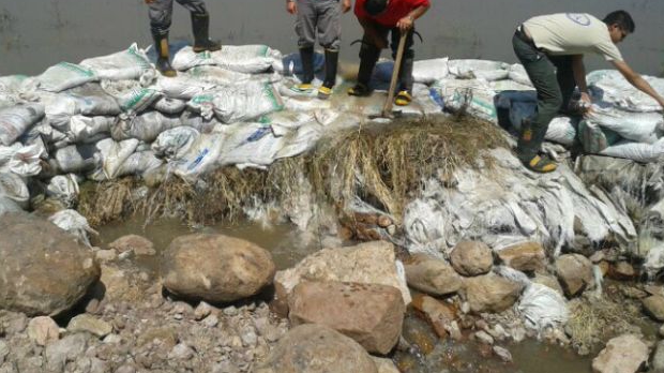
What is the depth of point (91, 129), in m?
3.844
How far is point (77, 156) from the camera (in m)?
3.867
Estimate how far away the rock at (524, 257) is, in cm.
339.3
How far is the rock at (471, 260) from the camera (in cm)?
335.5
